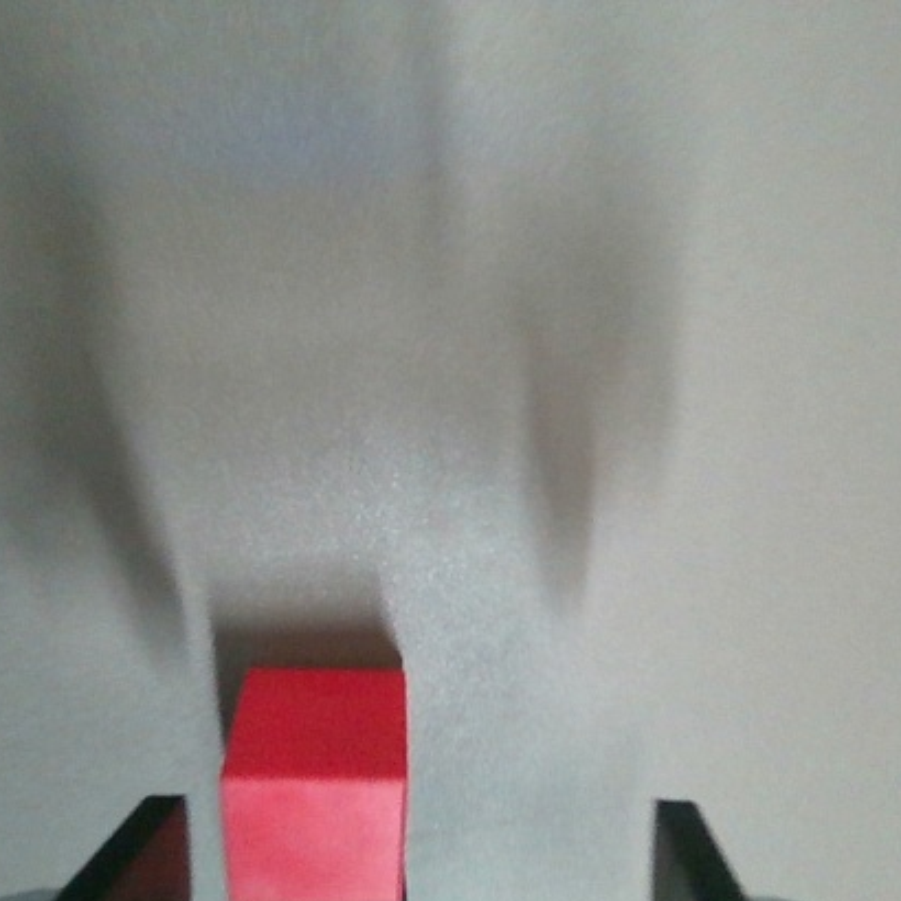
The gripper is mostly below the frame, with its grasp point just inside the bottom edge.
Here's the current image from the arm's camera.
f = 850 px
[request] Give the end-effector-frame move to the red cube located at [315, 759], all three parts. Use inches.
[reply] 0.7 inches left, 0.9 inches up, 0.4 inches back
